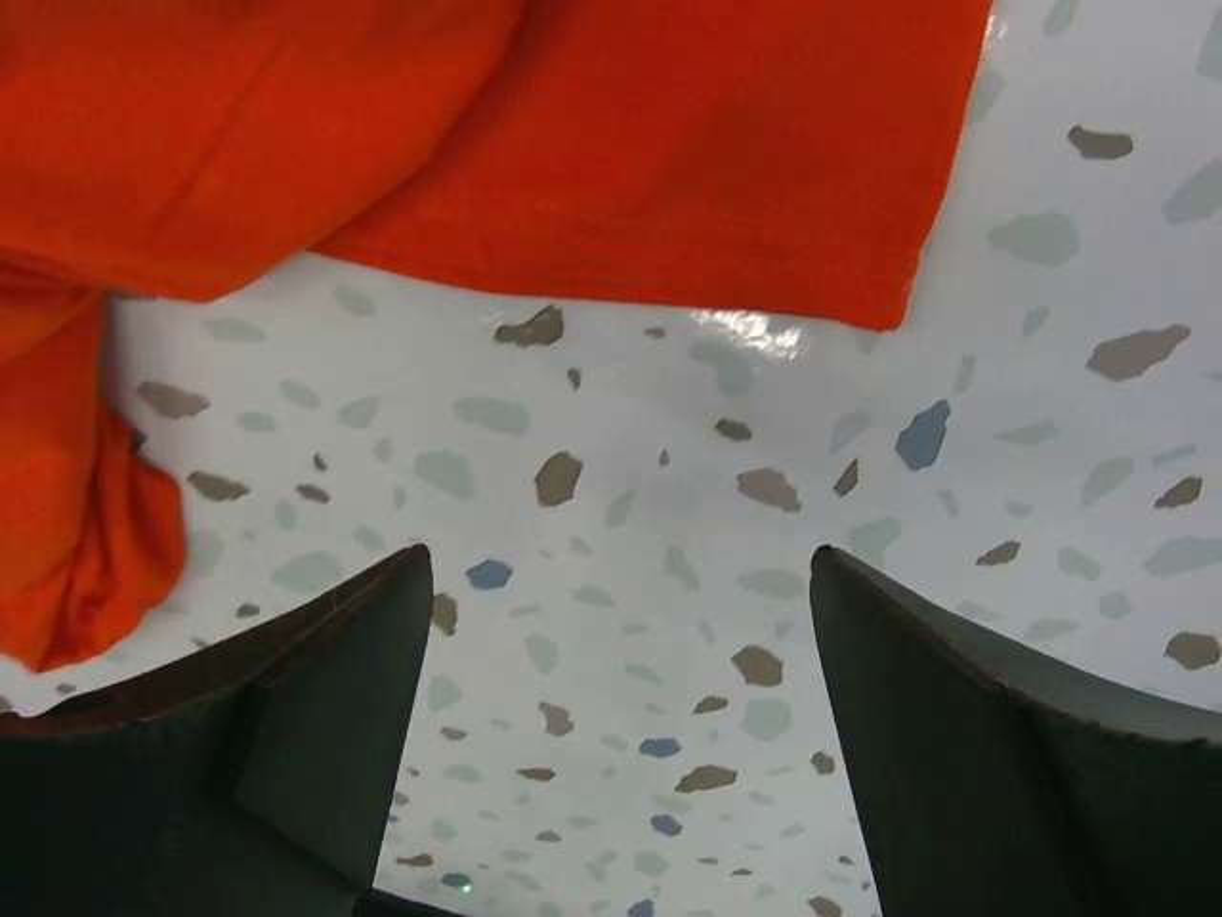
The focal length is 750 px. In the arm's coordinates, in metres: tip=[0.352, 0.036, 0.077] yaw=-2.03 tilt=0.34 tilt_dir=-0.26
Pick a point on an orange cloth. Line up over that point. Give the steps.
Orange cloth: at (745, 153)
Going straight down, the gripper lands at: (638, 410)
Gap right in the image ≈ 0.024 m
Gap up in the image ≈ 0.067 m
Image right, in the arm's axes = (cos(yaw), sin(yaw)) = (cos(-2.03), sin(-2.03)) = (-0.443, -0.896)
Image up, in the arm's axes = (-sin(yaw), cos(yaw)) = (0.896, -0.443)
Move = gap right × image right + gap up × image up = 0.024 × (-0.443, -0.896) + 0.067 × (0.896, -0.443) = (0.049, -0.051) m
Goal = tip + move = (0.352, 0.036) + (0.049, -0.051) = (0.401, -0.015) m
Length of the move = √(0.049² + (-0.051)²) = 0.071 m
Already lined up (within 0.02 m)? 0.071 ≥ 0.02, so no
